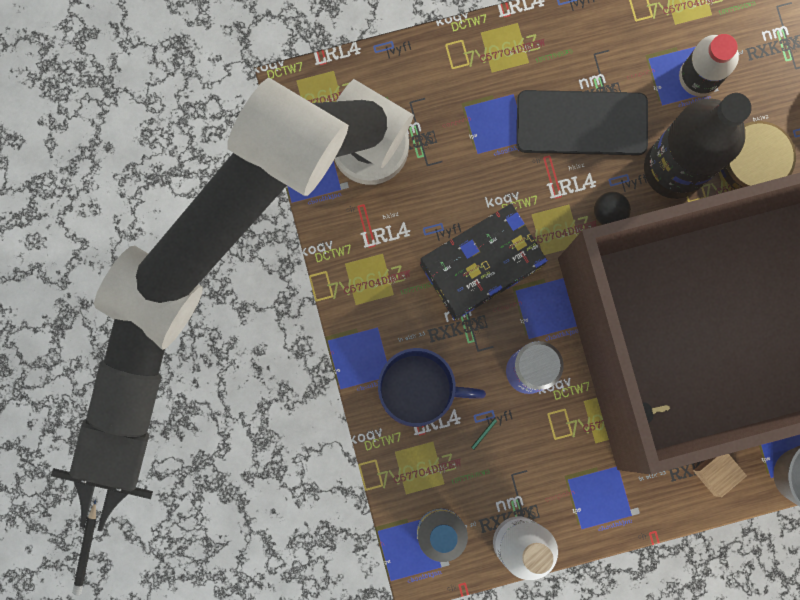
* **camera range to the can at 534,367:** 5ft.
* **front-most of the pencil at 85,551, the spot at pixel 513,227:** The pencil at 85,551.
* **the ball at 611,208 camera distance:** 5ft.
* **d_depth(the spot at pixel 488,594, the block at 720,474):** 2ft.
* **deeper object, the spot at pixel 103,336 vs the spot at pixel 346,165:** The spot at pixel 103,336.
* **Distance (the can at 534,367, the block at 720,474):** 1ft.
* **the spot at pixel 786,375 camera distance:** 5ft.
